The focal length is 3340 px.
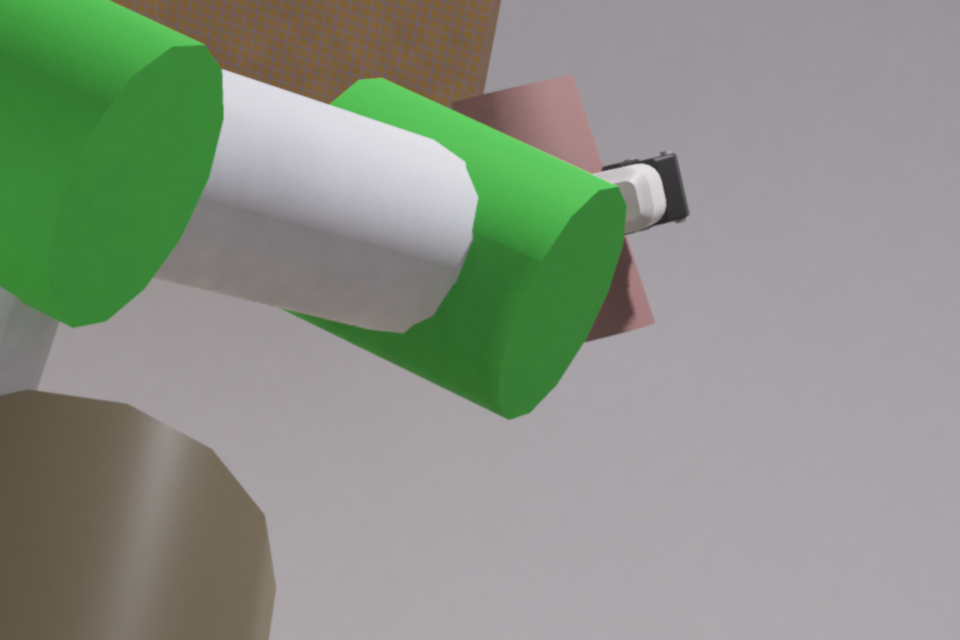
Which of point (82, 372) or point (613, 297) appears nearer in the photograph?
point (613, 297)

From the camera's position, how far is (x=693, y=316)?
3138 mm

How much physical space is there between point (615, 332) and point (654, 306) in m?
1.795

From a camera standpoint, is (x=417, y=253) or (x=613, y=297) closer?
(x=417, y=253)

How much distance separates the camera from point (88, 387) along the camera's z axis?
292.1cm

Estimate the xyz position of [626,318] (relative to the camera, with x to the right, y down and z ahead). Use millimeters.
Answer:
(59, -1, 1354)

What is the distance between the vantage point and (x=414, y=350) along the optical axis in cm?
108.9

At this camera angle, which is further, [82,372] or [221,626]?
[82,372]

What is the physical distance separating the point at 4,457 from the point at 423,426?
2.432m

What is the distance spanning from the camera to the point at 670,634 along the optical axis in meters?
2.787

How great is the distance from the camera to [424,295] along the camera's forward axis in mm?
1063

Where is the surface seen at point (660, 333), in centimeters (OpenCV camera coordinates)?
(16.8, 1.3, 311.0)

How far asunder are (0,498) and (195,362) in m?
2.466

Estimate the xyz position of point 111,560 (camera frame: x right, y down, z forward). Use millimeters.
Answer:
(-56, 36, 506)

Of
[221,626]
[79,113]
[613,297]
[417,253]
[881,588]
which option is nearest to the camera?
[221,626]

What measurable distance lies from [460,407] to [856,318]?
43.1 cm

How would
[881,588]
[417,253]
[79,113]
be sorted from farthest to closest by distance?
[881,588] → [417,253] → [79,113]

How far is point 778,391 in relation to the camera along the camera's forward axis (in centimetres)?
306.8

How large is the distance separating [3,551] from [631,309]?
0.867 metres

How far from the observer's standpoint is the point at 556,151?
4.436 ft

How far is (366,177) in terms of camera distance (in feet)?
3.345

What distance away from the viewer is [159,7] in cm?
304.0

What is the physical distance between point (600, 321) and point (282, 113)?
37.6cm
